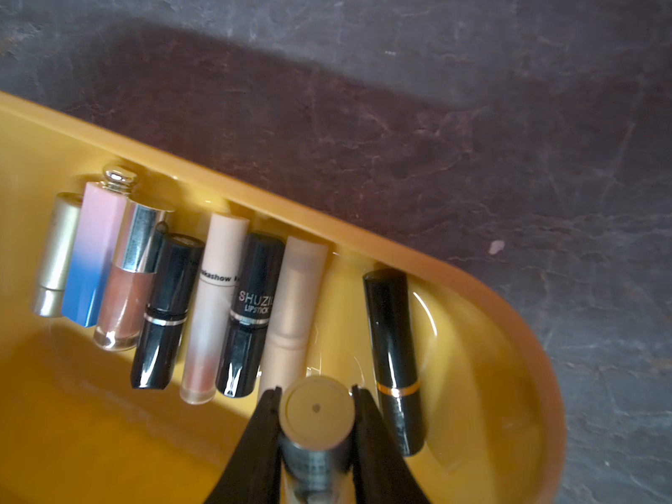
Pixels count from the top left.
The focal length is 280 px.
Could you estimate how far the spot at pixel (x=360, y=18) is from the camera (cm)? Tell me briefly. The camera sees the spot at pixel (x=360, y=18) at a depth of 13.2cm.
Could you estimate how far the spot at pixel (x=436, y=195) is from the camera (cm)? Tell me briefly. The camera sees the spot at pixel (x=436, y=195) at a depth of 13.9cm.
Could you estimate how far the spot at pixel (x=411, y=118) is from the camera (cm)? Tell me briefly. The camera sees the spot at pixel (x=411, y=118) at a depth of 13.6cm.
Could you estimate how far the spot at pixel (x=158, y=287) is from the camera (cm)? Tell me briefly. The camera sees the spot at pixel (x=158, y=287) at a depth of 13.4cm.
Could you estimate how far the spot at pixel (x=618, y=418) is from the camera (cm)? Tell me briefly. The camera sees the spot at pixel (x=618, y=418) at a depth of 14.6cm.
